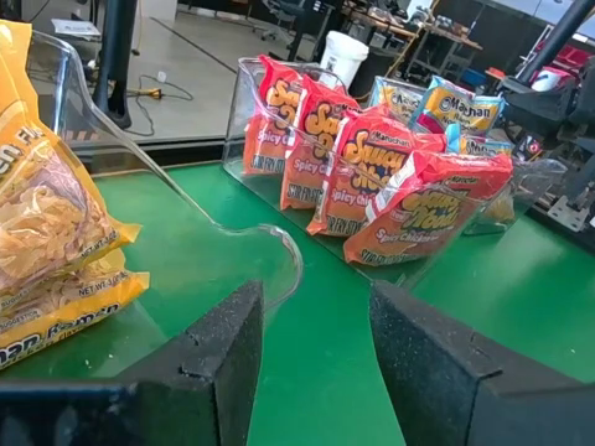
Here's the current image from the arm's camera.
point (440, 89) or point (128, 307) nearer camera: point (128, 307)
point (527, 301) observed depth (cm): 41.9
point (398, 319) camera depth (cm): 8.6
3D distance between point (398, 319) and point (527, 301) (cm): 40.1
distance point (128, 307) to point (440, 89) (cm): 47.1
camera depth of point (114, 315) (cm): 23.0
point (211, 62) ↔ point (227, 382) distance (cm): 417.5
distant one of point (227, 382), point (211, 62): point (211, 62)
